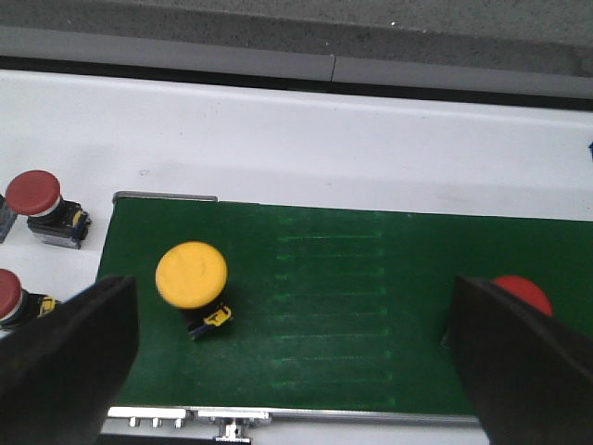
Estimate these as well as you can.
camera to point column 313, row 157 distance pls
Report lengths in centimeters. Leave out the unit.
45.6

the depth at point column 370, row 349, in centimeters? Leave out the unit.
30.4

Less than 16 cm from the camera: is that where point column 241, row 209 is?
nope

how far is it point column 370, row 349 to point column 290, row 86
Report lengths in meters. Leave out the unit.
0.303

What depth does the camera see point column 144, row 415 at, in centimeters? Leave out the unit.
27.5

